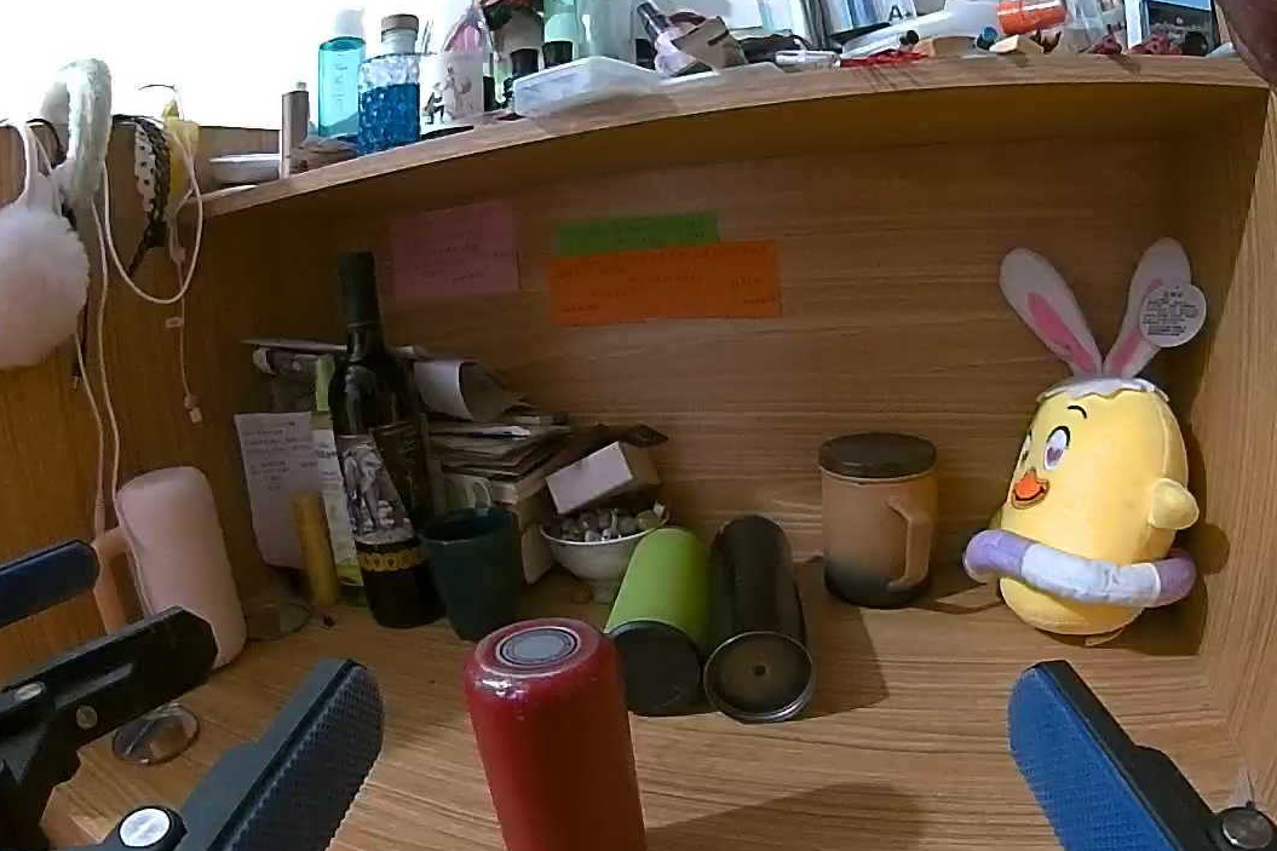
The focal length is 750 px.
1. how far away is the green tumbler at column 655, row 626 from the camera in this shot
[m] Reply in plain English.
The distance between the lens and the green tumbler at column 655, row 626 is 0.42 meters.
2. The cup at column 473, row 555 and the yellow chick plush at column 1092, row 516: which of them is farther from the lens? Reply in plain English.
In terms of distance to the camera, between the cup at column 473, row 555 and the yellow chick plush at column 1092, row 516 the larger belongs to the cup.
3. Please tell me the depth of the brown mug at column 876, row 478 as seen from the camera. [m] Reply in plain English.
Relative to the camera, the brown mug at column 876, row 478 sits at a depth of 0.52 meters.
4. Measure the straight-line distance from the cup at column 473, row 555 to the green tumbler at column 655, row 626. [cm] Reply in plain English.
Straight-line distance, the cup at column 473, row 555 to the green tumbler at column 655, row 626: 16 centimeters.
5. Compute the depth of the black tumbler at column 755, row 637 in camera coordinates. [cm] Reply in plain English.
The camera sees the black tumbler at column 755, row 637 at a depth of 42 centimeters.
